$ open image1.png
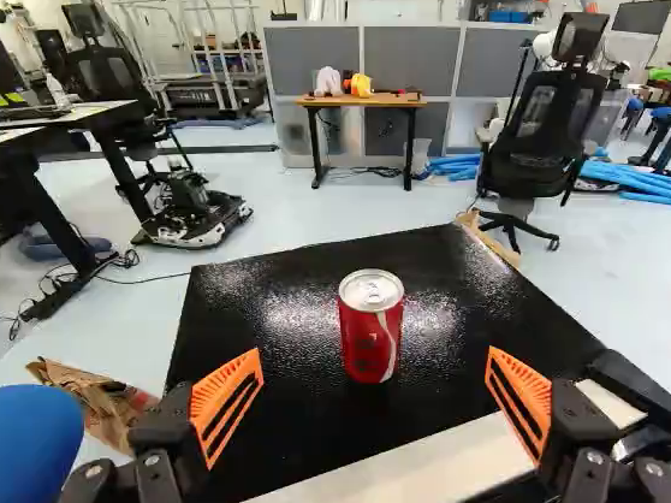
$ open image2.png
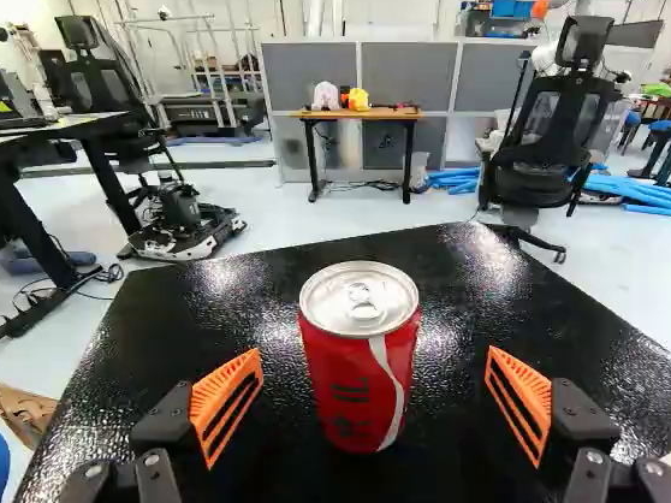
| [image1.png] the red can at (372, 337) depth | 238 mm |
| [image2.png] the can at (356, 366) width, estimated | 49 mm |
